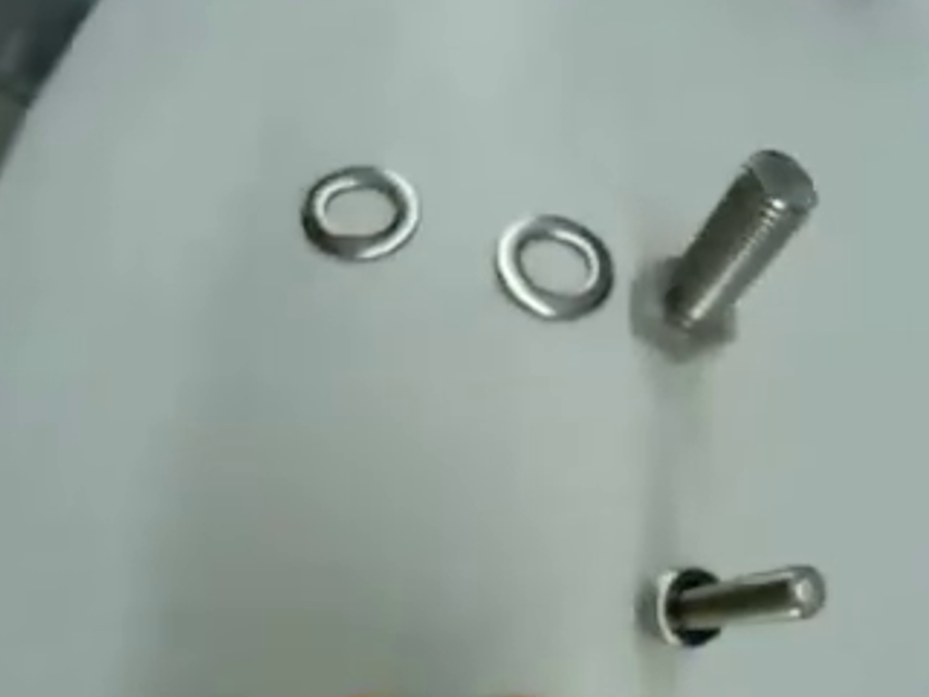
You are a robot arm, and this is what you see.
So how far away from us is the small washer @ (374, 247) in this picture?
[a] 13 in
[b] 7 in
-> b
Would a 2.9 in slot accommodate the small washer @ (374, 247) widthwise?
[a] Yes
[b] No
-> a
